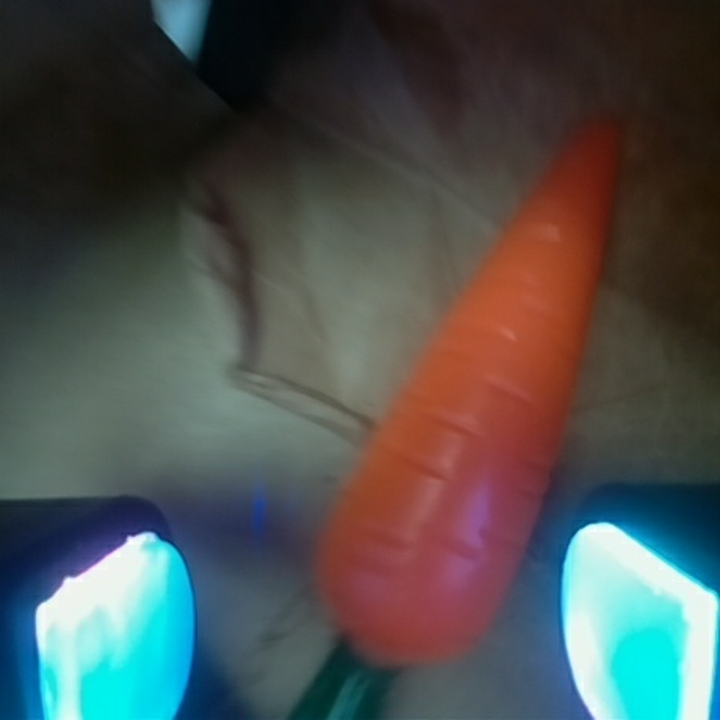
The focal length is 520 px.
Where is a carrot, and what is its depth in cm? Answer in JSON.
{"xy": [434, 517], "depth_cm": 7.3}
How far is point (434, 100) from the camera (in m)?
0.096
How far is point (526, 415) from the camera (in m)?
0.078
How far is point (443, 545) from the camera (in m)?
0.072
